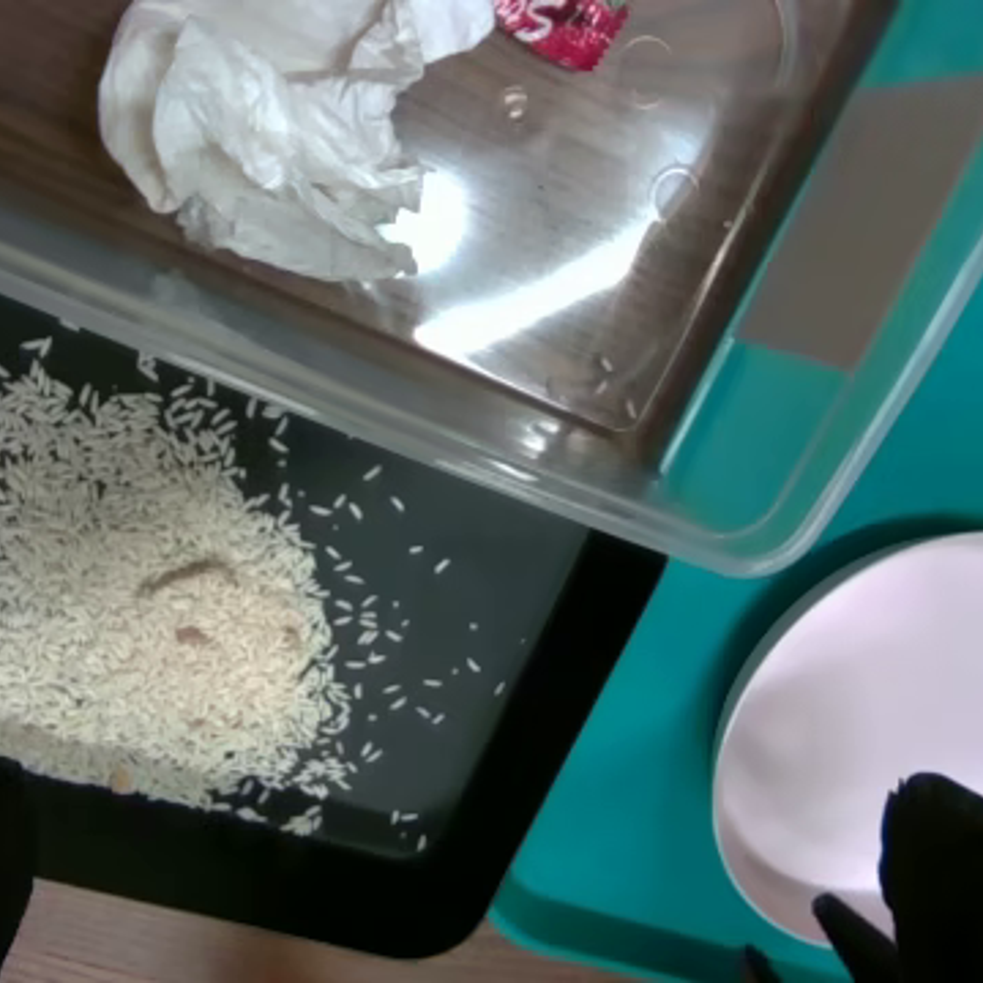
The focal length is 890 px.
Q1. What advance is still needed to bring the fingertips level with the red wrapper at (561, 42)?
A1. 22 cm

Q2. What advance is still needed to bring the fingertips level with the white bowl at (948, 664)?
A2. 22 cm

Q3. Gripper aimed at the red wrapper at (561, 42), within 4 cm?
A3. No

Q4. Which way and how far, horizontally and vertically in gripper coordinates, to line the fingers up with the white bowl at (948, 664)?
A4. Right by 19 cm; down by 15 cm

